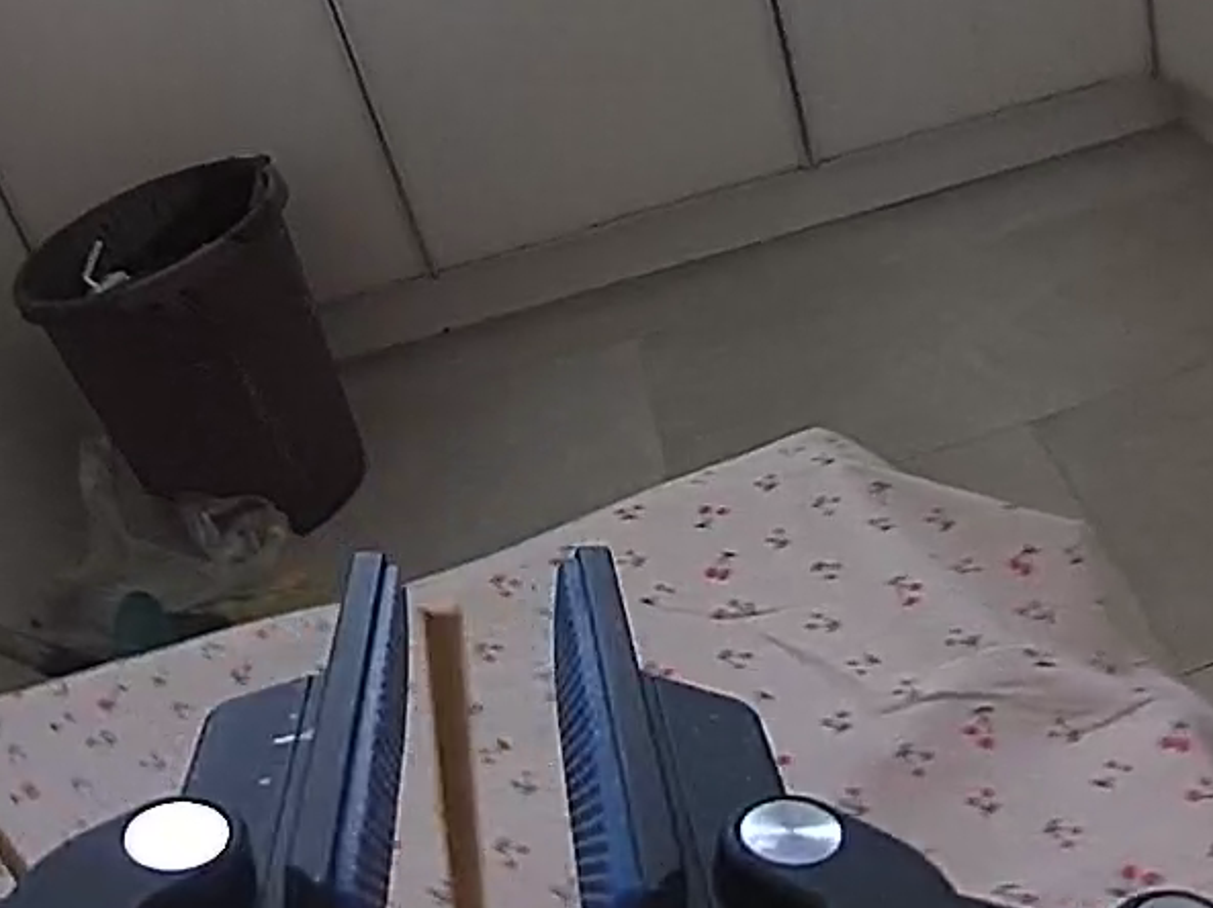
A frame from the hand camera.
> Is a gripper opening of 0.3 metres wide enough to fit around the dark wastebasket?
yep
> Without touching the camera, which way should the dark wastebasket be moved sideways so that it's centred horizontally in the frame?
right
